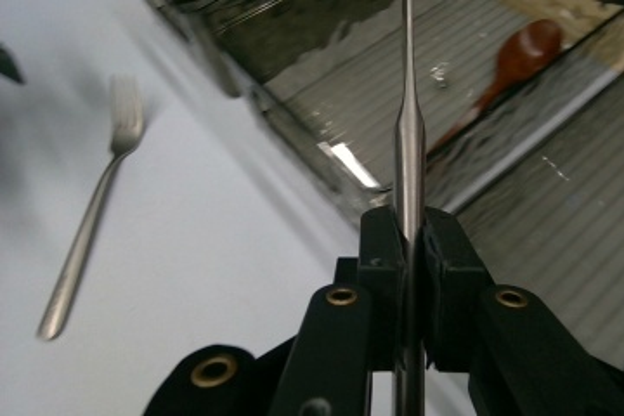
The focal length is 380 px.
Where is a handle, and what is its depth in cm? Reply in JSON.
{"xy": [65, 290], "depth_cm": 23.4}
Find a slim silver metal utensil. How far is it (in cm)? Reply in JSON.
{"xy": [409, 143], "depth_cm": 13.3}
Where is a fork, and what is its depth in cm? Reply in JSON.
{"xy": [125, 97], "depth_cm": 30.6}
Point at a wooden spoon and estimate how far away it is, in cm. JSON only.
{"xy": [531, 47], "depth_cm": 28.1}
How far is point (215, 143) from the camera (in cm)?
28.2
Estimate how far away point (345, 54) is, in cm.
31.7
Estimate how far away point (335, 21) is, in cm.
31.4
